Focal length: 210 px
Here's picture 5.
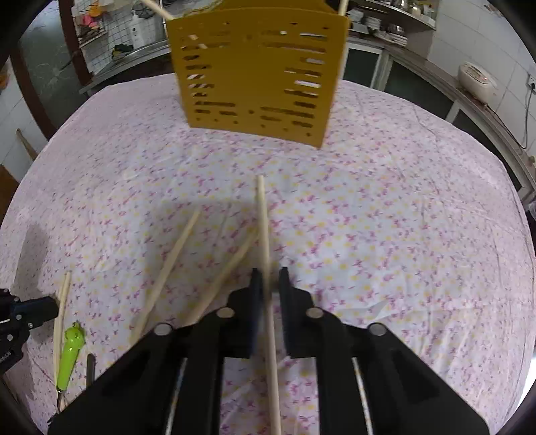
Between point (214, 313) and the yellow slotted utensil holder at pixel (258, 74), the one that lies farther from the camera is the yellow slotted utensil holder at pixel (258, 74).
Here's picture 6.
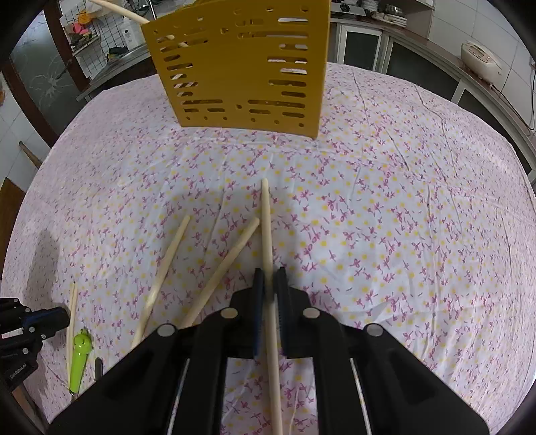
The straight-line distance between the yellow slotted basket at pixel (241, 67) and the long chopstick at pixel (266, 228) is 126 millimetres.
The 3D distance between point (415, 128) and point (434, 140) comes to 29 millimetres.
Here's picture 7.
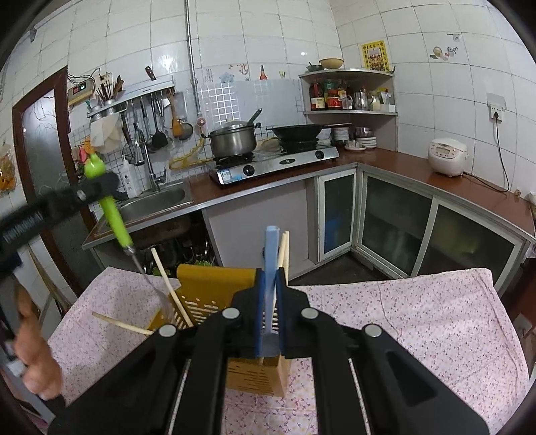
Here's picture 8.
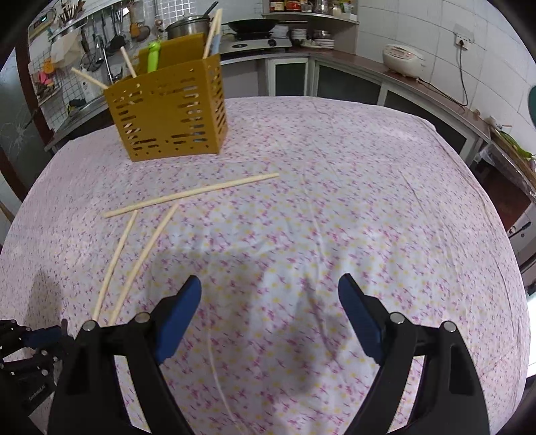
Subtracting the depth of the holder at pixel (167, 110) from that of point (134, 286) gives -56 millimetres.
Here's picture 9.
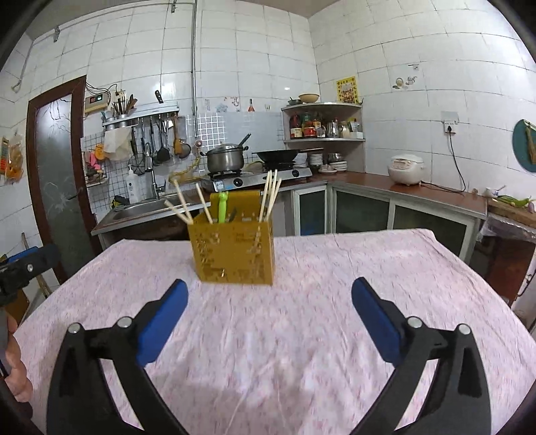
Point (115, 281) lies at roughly 380 millimetres from the camera.
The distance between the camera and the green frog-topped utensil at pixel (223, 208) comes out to 402 millimetres.
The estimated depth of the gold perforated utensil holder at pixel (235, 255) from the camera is 369 millimetres.
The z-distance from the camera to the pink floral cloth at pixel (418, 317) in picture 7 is 256 millimetres.
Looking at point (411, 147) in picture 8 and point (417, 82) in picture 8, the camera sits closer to point (411, 147) in picture 8.
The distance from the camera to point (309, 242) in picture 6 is 133 millimetres.
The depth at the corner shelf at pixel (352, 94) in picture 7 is 1332 millimetres.
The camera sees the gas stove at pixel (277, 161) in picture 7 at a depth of 996 millimetres.
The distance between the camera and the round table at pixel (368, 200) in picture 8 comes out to 207 millimetres.
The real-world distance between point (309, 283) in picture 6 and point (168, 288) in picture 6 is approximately 95 millimetres.
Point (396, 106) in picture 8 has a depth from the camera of 760 millimetres.
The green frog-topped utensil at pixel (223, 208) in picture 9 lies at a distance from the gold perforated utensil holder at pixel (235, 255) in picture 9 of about 98 millimetres.
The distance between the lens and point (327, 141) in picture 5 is 195 millimetres.
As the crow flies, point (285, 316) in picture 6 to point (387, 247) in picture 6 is 91 millimetres.
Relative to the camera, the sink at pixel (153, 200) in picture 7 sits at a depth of 987 millimetres.
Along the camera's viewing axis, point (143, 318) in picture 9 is 66 millimetres out.
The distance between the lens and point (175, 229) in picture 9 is 1069 millimetres.
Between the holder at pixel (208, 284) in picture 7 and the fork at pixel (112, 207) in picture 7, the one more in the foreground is the fork.
